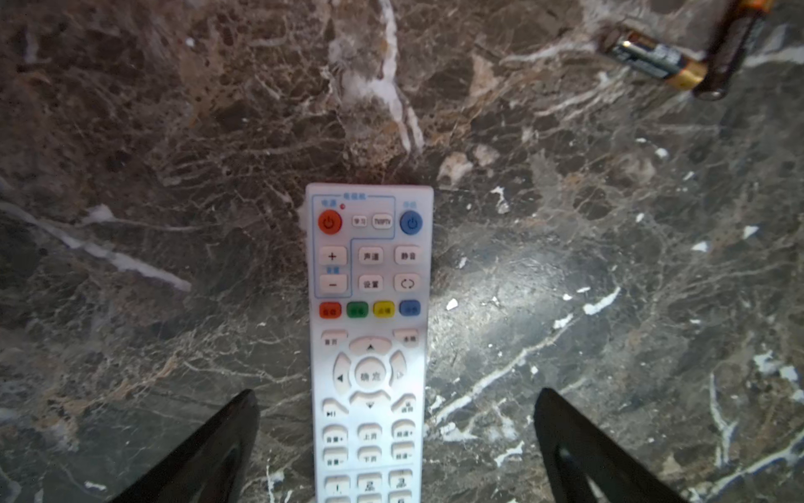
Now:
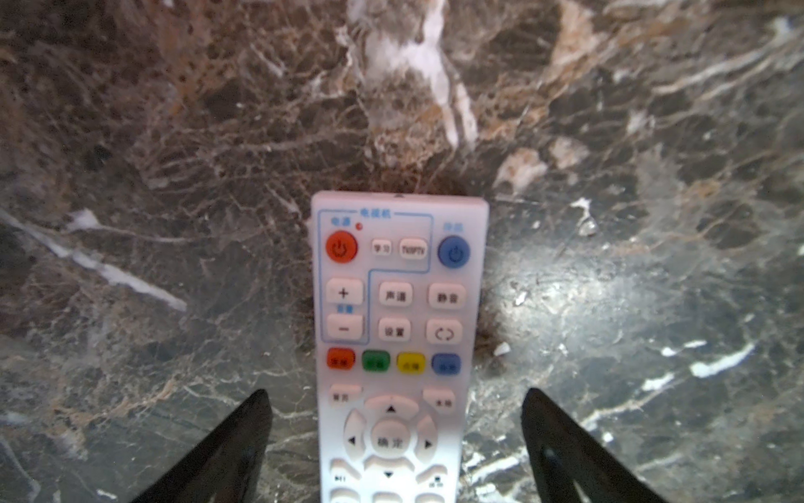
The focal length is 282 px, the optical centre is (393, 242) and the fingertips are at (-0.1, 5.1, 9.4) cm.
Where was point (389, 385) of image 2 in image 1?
[368, 328]
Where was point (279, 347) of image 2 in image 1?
[273, 317]
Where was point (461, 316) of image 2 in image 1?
[419, 269]
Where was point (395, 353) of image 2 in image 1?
[371, 302]
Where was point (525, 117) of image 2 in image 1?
[455, 131]
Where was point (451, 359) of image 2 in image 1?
[413, 303]
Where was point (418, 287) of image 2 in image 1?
[387, 249]
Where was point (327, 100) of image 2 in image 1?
[314, 117]
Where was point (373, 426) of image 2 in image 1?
[356, 364]
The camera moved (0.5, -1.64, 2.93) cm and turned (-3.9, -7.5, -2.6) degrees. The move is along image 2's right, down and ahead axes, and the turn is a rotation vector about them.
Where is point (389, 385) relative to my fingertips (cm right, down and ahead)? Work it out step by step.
In image 1: (368, 328)
Lens distortion: small
Corrected for the turn = (368, 328) rotated by (3.9, 7.5, 2.6) degrees = (402, 307)
Parallax in y = 307 - 385 = -78 px
Pixels from centre = 307 - 242 = 65 px
Depth = (focal length × move down - pixels from centre × move ahead) / parallax = (282 × (-1.64) - 65 × 2.93) / (-78) = (-462.48 - 190.45) / (-78) = -652.93 / (-78) = 8.4 cm
Right of the camera ≈ -0.1 cm
Down from the camera ≈ 4.0 cm
Offset = (right, down, depth) - fingertips = (-0.1, 4.0, 8.4) - (-0.1, 5.1, 9.4) = (0.0, -1.1, -1.0) cm
Between the fingers? maybe
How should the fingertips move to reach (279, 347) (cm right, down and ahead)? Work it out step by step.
In image 1: (273, 317)
Lens distortion: small
Corrected for the turn = (273, 317) rotated by (3.9, 7.5, 2.6) degrees = (313, 290)
Parallax in y = 290 - 347 = -57 px
Pixels from centre = 290 - 242 = 48 px
Depth = (focal length × move down - pixels from centre × move ahead) / parallax = (282 × (-1.64) - 48 × 2.93) / (-57) = (-462.48 - 140.64) / (-57) = -603.12 / (-57) = 10.6 cm
Right of the camera ≈ -4.3 cm
Down from the camera ≈ 3.7 cm
Offset = (right, down, depth) - fingertips = (-4.3, 3.7, 10.6) - (-0.1, 5.1, 9.4) = (-4.2, -1.4, 1.2) cm
Between the fingers? no
